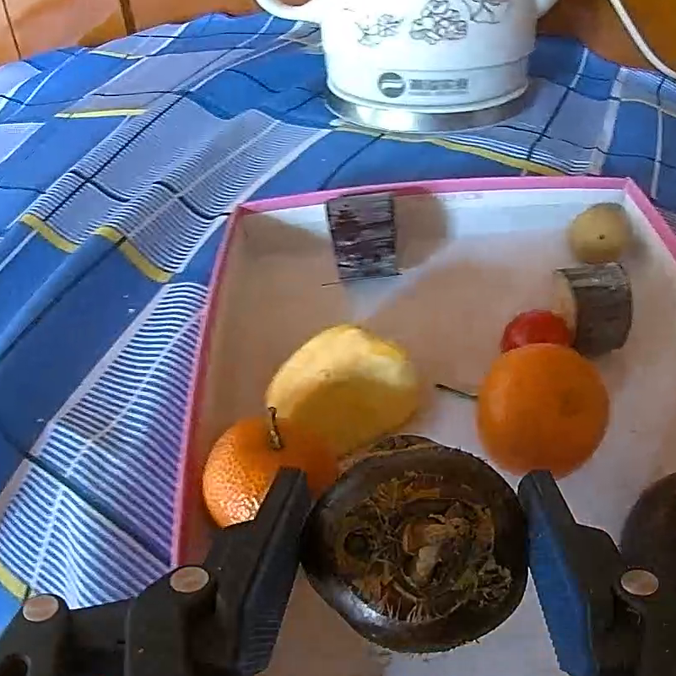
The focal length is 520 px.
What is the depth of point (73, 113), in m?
0.39
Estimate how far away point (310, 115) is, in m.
0.34
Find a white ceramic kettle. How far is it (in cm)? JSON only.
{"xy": [429, 1], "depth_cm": 25.2}
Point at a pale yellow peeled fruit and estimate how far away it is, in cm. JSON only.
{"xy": [349, 389], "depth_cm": 16.2}
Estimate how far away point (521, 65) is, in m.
0.31
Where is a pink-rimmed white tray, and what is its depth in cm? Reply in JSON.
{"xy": [484, 279], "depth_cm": 22.3}
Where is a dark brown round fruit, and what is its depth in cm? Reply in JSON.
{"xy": [417, 549], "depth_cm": 9.2}
